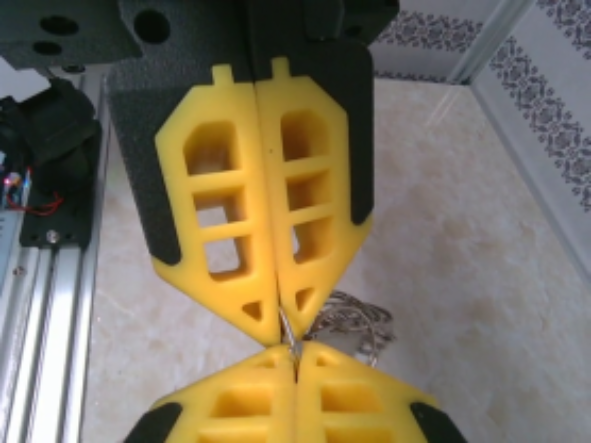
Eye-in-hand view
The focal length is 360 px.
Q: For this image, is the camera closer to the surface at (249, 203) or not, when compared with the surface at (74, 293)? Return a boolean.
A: True
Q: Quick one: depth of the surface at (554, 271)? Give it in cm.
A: 57.0 centimetres
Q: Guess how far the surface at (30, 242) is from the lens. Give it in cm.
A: 40.8 centimetres
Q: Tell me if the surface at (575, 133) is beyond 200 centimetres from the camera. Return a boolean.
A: False
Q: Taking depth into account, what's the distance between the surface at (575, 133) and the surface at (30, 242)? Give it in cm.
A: 83.2 centimetres
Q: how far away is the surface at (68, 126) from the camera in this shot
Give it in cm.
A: 36.8 centimetres
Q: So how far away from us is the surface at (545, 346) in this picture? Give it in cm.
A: 49.7 centimetres
